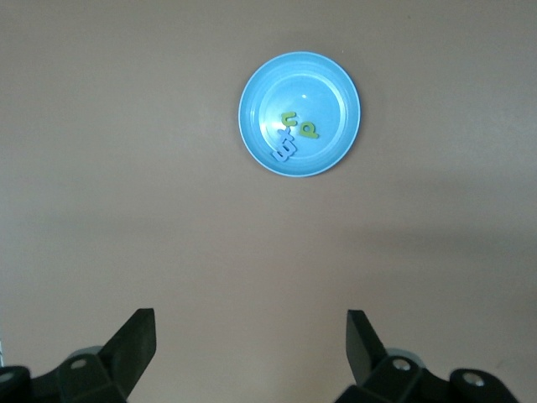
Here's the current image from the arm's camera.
### The blue plate less wide than 3.6 in?
No

### Could you estimate how far the blue plate is from the camera, in inches? Roughly is fine.
22

